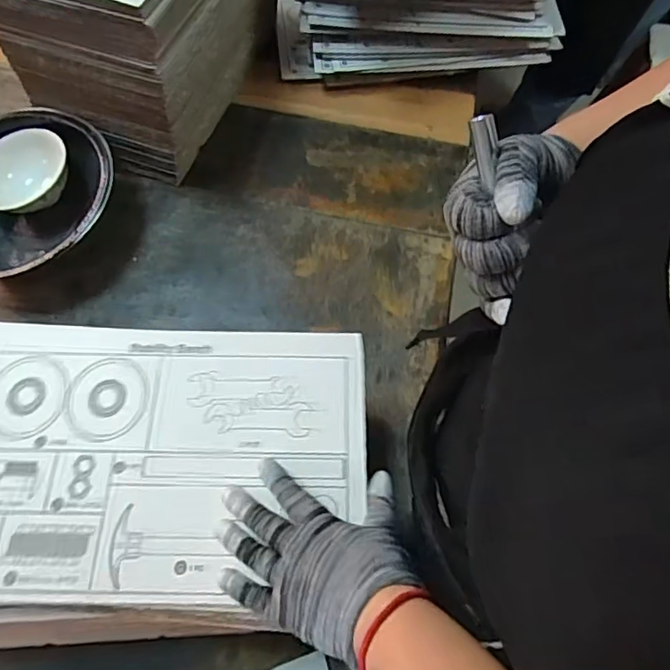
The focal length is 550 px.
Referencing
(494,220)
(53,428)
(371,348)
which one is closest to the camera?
(494,220)

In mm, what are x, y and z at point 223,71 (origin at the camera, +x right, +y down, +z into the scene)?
(-163, -388, 743)

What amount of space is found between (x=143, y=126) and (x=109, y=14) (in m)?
0.175

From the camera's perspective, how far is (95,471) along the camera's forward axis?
1.642 ft

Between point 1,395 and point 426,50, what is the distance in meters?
0.744

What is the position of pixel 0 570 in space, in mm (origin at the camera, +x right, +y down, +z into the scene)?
(-268, 180, 472)

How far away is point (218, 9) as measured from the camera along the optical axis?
0.657m

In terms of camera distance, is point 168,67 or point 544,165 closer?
point 544,165

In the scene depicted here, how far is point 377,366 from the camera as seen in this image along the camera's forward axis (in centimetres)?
69.4

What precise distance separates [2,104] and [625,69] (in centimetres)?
140.0

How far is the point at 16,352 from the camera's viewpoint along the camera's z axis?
0.533 meters

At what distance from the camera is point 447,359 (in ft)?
1.575

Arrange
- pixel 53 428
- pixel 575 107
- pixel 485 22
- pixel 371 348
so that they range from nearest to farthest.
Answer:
pixel 53 428 → pixel 371 348 → pixel 485 22 → pixel 575 107

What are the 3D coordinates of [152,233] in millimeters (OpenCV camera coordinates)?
(-260, -150, 760)

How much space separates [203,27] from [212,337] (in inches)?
15.51

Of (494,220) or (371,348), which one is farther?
(371,348)

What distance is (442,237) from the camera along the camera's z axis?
76.3 centimetres

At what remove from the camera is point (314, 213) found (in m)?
0.769

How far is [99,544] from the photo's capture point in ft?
1.582

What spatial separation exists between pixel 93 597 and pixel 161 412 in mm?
147

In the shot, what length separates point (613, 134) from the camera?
272 mm

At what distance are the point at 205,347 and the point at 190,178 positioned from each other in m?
0.362
